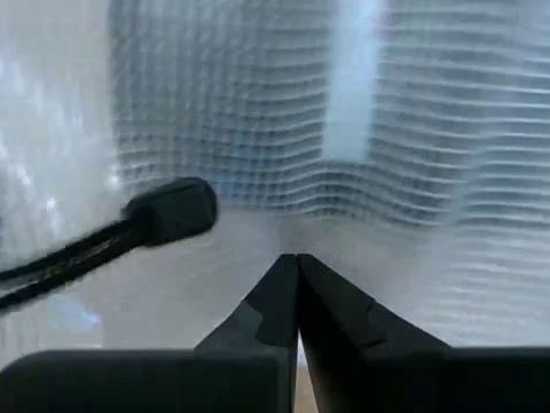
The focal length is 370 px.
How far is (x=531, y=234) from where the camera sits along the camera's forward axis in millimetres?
119

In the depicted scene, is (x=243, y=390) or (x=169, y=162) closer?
(x=243, y=390)

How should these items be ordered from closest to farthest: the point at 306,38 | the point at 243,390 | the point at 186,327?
the point at 243,390, the point at 306,38, the point at 186,327

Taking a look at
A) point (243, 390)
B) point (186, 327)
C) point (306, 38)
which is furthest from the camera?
point (186, 327)

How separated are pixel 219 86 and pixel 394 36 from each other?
0.053m

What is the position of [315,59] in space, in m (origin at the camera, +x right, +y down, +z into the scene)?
(0.012, -0.043, 0.109)

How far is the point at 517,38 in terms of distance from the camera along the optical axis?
10.4cm

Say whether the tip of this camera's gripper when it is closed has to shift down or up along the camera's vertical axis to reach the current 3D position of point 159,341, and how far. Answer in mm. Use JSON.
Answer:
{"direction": "down", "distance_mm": 28}

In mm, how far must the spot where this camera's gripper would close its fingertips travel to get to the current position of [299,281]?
21

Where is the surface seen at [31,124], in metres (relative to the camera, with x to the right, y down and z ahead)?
(-0.081, -0.027, 0.121)

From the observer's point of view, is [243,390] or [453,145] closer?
[243,390]

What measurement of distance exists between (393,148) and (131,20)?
0.088 meters

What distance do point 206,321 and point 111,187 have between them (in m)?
0.057

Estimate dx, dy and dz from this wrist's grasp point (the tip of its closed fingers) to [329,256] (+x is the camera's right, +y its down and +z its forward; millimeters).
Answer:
(11, -2, 16)

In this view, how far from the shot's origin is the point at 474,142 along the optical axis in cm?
11.4

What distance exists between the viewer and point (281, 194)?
123 millimetres

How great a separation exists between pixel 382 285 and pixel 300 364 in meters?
0.038

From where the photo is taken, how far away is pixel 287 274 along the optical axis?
3.45 inches

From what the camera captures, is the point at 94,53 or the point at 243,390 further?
the point at 94,53

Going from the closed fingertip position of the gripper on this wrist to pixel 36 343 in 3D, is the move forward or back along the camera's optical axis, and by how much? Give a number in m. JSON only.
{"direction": "forward", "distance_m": 0.023}

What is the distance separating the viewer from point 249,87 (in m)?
0.113

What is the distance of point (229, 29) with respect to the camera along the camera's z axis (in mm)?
107

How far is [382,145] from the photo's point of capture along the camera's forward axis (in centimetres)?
11.8

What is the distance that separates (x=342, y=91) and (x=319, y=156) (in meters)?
0.021

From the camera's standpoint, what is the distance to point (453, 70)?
0.355ft

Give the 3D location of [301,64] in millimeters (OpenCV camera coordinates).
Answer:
(8, -42, 110)
